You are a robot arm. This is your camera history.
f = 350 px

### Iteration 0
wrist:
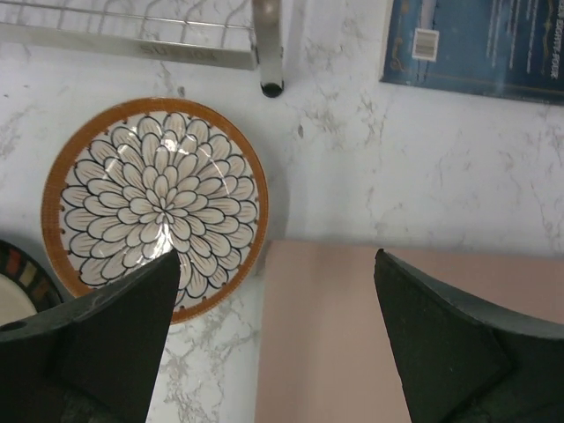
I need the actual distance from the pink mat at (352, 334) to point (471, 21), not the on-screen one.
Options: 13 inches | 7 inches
13 inches
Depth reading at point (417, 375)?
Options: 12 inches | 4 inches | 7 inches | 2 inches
4 inches
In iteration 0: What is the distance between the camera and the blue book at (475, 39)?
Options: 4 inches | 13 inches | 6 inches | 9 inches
13 inches
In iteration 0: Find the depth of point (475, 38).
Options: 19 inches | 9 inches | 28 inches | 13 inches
13 inches

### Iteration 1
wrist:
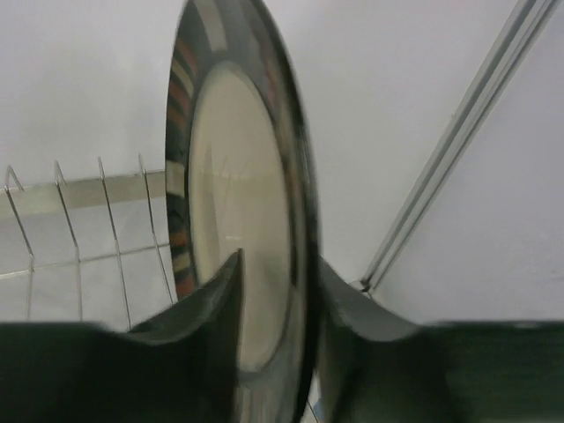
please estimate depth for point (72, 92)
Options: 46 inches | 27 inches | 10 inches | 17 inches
10 inches
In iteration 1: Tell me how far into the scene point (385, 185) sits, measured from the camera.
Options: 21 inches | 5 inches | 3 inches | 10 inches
21 inches
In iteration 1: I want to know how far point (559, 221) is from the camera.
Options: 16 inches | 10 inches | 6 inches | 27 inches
16 inches
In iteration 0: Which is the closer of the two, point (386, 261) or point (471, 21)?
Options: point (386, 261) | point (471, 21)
point (386, 261)
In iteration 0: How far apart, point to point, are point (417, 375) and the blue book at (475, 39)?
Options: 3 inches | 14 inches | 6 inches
14 inches
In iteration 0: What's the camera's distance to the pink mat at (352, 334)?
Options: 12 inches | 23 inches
12 inches
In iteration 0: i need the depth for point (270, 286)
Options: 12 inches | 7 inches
12 inches
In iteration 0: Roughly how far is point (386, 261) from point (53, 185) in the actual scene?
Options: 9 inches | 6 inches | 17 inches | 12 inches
12 inches
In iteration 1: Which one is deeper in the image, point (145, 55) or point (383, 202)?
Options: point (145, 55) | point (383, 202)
point (383, 202)
